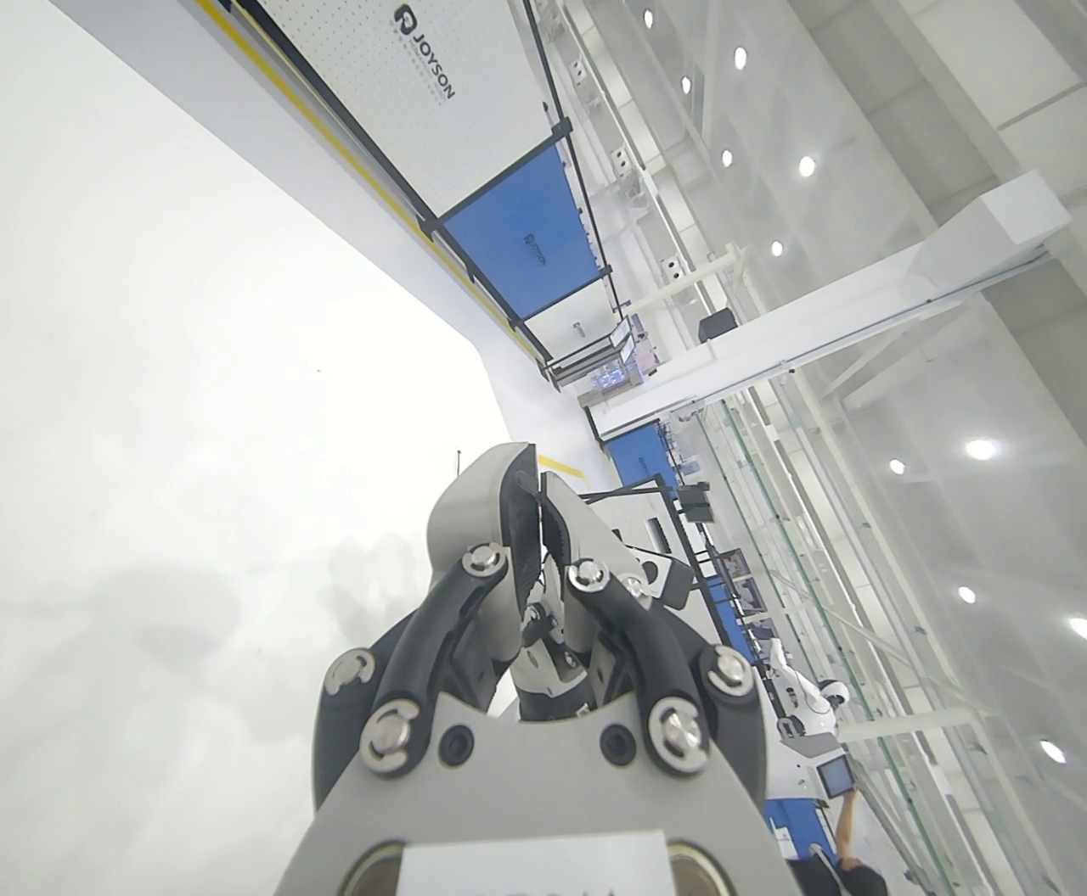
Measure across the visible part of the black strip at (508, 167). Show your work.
Real size ≈ 96.3 cm
Edge pixels: (423, 230), (570, 123)
Size in the image = √((570 - 423)² + (230 - 123)²) = 182 px
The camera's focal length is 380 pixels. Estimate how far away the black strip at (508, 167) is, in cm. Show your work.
Depth = focal length × real size / size in the image = 380 × 96.3 / 182 = 201.1 cm
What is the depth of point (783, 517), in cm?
438.0
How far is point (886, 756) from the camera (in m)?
3.670
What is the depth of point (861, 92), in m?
2.386
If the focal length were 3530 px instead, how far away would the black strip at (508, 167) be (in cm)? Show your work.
Depth = focal length × real size / size in the image = 3530 × 96.3 / 182 = 1867.8 cm
